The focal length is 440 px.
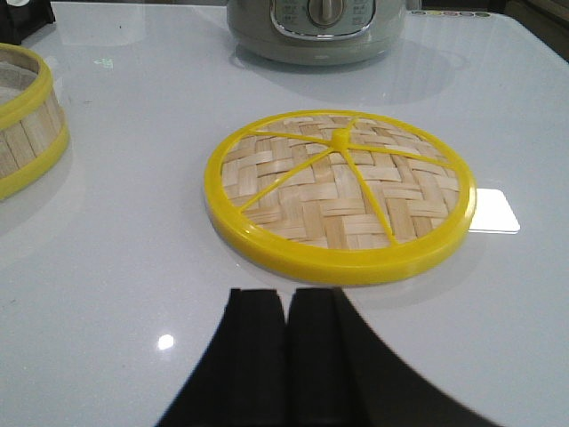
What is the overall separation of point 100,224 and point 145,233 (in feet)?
0.124

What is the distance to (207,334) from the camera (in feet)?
0.865

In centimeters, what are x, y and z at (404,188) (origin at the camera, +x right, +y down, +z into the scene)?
(9.2, -1.1, 32.9)

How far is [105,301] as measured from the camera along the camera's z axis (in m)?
0.283

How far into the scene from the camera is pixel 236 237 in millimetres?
311

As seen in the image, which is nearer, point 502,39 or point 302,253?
point 302,253

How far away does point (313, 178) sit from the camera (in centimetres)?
33.2

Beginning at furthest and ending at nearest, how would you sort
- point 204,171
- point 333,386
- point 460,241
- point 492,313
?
point 204,171 → point 460,241 → point 492,313 → point 333,386

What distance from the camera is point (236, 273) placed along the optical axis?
0.990 ft

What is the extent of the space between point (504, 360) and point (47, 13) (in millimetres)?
779

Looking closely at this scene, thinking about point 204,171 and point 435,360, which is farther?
point 204,171

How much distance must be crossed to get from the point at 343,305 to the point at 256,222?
0.211 m

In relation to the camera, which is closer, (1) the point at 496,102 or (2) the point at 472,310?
(2) the point at 472,310

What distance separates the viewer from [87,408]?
9.00 inches

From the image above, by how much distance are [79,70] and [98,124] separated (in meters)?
0.156

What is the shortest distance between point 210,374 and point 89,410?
18.7 centimetres

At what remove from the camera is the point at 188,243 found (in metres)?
0.324

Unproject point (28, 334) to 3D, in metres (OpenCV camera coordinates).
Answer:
(-0.150, 0.078, 0.263)

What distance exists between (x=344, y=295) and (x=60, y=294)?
0.240m

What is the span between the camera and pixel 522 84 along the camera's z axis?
0.557m

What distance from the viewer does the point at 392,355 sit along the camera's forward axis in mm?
84

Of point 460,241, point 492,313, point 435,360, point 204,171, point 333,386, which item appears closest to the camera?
point 333,386

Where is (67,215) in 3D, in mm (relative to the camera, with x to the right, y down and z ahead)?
(-169, 10, 347)
